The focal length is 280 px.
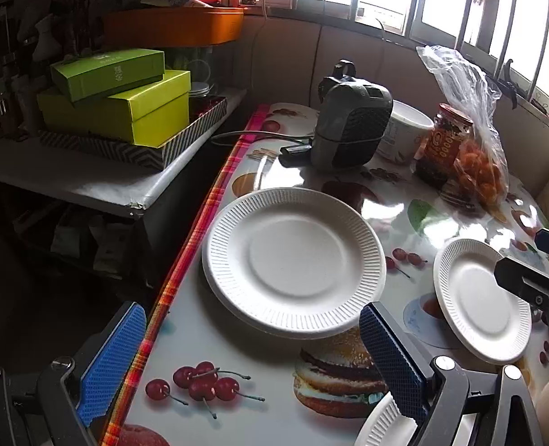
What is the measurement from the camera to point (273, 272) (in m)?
0.25

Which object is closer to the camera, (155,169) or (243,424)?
(243,424)

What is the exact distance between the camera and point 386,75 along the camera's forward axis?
1.849 ft

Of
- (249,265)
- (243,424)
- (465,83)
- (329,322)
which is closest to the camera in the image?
(243,424)

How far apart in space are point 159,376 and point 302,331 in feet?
0.38

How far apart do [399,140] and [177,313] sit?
1.370 feet

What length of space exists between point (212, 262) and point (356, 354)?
5.81 inches

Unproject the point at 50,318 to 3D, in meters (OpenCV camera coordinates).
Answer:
(-0.721, 0.312, 0.644)

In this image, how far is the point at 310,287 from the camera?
0.25 m

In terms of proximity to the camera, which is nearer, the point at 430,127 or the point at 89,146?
the point at 89,146

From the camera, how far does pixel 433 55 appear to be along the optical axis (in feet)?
1.19

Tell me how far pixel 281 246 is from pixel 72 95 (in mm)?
320

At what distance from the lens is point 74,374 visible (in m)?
0.06

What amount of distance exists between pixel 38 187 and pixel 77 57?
255mm

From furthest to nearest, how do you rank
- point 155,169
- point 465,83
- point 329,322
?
point 465,83 > point 155,169 > point 329,322

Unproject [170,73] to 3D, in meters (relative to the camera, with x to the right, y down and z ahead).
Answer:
(-0.163, -0.245, 0.380)

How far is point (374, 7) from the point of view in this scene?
0.48 meters

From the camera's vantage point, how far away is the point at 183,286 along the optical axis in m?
0.23

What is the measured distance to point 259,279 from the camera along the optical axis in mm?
243

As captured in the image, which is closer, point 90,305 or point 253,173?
point 253,173

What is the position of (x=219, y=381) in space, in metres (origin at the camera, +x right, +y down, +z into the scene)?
(-0.038, 0.117, 0.178)

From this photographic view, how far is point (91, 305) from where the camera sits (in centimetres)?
72.3

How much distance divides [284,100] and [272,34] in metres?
0.18
